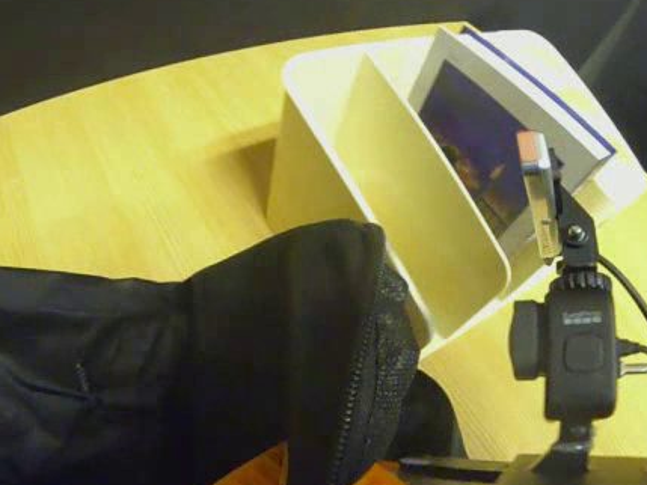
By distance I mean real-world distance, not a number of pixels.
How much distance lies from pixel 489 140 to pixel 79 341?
35.6cm

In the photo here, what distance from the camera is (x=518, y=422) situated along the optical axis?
0.41 m

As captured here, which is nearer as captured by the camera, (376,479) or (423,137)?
(376,479)

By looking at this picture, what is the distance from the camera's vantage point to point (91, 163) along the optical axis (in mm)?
485

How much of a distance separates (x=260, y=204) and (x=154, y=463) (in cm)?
30.8

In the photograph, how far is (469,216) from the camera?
34.5 centimetres

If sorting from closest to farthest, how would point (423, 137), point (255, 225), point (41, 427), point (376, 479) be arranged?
point (376, 479)
point (41, 427)
point (423, 137)
point (255, 225)

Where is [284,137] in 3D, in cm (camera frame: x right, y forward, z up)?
(-3.1, 38.3, 9.7)

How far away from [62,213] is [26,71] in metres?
0.21

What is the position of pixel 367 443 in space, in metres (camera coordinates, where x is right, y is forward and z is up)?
(0.012, 0.119, -0.061)

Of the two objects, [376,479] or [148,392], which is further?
[148,392]

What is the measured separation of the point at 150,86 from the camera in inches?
22.45

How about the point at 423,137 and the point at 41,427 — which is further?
the point at 423,137

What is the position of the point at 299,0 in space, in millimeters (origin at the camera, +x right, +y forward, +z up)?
(-29, 587, 378)

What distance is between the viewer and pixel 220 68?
61.5cm

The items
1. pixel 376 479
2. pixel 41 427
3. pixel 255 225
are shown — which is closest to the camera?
pixel 376 479

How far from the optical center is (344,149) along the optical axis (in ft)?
1.49

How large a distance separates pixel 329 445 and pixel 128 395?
0.820ft

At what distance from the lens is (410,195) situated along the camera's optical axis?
1.307 feet

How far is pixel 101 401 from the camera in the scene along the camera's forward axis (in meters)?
0.30

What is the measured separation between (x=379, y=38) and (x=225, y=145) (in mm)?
379

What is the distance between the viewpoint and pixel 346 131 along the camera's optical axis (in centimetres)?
44.2

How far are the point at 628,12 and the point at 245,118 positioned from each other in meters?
0.74
